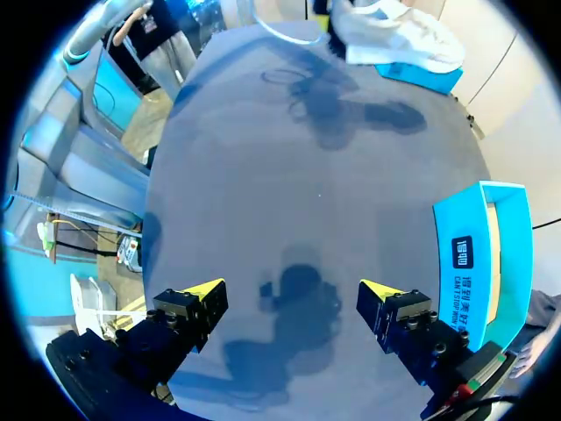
For the spot at (361, 177) and the spot at (156, 119), which is farther from the camera?
The spot at (156, 119)

Which is closer: the spot at (328, 204), the spot at (257, 82)?
The spot at (328, 204)

How do the spot at (425, 164) and the spot at (252, 362) compare, which is closer to the camera?
The spot at (252, 362)

In this picture, how far from the camera is the spot at (258, 297)?
289 mm

Let me check the distance from the spot at (361, 177) to the spot at (252, 362).
408 mm

